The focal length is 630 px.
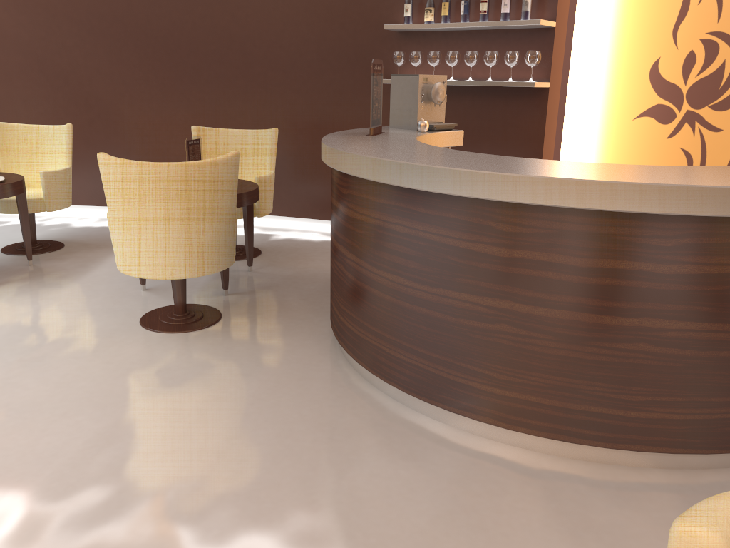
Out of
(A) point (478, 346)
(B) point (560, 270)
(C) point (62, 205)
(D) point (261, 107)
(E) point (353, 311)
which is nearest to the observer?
(B) point (560, 270)

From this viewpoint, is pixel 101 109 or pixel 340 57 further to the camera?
pixel 101 109

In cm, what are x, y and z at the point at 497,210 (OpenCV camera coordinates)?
(48, -23, 231)

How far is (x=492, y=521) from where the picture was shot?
2.11 meters

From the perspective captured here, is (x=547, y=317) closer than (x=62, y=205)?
Yes

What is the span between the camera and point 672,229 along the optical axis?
2124 millimetres

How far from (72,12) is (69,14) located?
0.12 ft

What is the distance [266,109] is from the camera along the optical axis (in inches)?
235

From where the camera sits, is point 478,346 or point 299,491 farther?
point 478,346

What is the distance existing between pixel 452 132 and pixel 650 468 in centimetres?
238

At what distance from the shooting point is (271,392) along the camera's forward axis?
2.95 meters

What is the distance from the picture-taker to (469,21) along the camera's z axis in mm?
4897

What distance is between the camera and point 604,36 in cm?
516

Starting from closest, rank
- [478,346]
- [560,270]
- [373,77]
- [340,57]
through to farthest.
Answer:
1. [560,270]
2. [478,346]
3. [373,77]
4. [340,57]

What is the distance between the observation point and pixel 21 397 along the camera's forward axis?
2.86m

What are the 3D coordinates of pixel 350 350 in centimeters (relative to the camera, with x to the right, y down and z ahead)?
(-7, 38, 313)

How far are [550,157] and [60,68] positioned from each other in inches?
185

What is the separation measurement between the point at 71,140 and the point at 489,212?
411cm

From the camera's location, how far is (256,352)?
3.38 meters

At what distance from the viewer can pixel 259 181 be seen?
487 cm

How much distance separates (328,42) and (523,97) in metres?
1.84

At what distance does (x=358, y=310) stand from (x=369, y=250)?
329 millimetres

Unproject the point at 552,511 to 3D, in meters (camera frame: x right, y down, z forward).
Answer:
(0.64, 0.81, 2.17)
